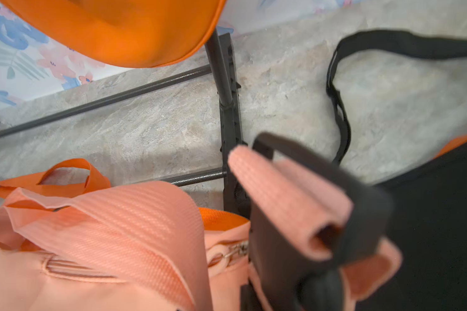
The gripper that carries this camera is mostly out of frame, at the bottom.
- Are the gripper fingertips closer than 4 inches to the black bag @ (456, 233)? Reply YES or NO.
- NO
